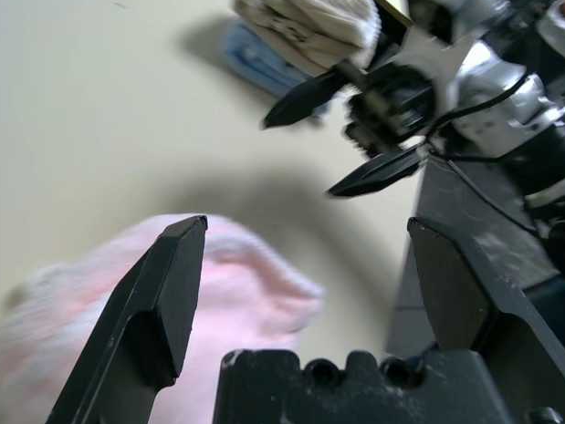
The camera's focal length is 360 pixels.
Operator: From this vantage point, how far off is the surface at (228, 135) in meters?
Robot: 0.358
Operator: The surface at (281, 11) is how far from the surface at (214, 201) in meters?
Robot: 0.225
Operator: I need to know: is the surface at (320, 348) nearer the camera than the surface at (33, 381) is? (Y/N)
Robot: N
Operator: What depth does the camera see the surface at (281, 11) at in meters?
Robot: 0.380
